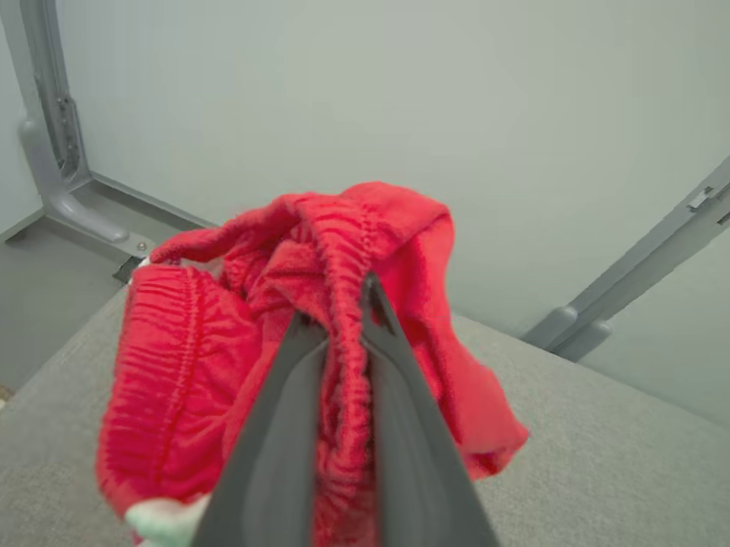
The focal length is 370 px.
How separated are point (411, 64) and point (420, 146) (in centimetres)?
11.1

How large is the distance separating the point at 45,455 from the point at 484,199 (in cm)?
56.8

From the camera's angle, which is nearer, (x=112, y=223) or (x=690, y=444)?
(x=690, y=444)

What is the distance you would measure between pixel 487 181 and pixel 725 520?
0.432 m

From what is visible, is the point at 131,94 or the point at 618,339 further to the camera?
the point at 618,339

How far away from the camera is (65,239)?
67.8 centimetres

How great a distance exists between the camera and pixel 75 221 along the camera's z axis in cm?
62.6

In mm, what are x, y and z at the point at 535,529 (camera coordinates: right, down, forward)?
(109, 164, 246)

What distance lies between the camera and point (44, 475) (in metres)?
0.186

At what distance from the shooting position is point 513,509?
250mm

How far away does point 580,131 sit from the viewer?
0.486 m

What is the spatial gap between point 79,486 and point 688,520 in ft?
1.379

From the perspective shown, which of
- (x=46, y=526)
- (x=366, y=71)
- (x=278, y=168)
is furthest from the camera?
(x=278, y=168)

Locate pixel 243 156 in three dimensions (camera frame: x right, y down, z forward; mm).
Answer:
(-211, -205, 623)

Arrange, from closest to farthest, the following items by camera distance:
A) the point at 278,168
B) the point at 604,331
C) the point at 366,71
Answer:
the point at 366,71, the point at 278,168, the point at 604,331

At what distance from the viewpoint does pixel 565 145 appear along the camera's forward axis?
0.501 metres

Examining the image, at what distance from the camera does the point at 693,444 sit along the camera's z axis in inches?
14.29

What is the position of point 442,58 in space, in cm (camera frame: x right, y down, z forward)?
(9.9, -27.3, 46.7)

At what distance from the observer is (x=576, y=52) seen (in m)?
0.434

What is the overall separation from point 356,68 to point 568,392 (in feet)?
1.504

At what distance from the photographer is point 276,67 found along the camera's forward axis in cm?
51.6

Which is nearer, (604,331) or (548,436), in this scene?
(548,436)

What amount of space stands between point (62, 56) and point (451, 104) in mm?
666
